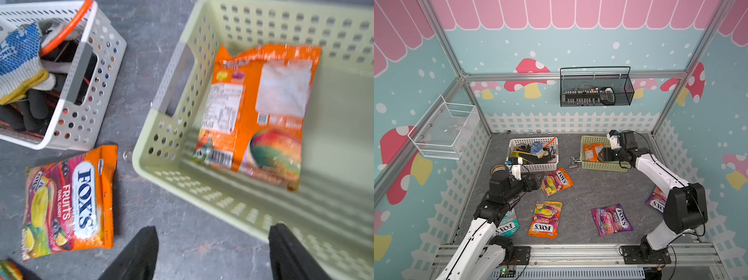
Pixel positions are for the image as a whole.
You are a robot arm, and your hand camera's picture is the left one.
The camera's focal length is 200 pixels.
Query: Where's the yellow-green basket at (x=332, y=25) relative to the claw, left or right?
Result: right
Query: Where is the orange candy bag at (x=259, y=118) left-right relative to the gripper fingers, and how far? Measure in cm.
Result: 5.4 cm to the right
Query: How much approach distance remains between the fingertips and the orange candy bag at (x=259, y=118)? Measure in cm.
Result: 15.7 cm
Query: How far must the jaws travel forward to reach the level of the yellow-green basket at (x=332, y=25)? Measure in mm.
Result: 169 mm
